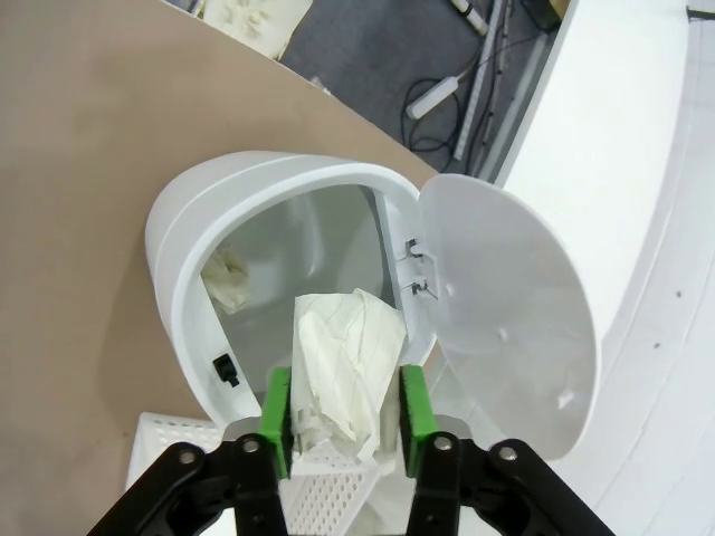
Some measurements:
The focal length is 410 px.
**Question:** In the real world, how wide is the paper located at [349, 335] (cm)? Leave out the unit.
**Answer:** 3.3

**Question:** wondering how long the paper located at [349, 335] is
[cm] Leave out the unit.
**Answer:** 5.3

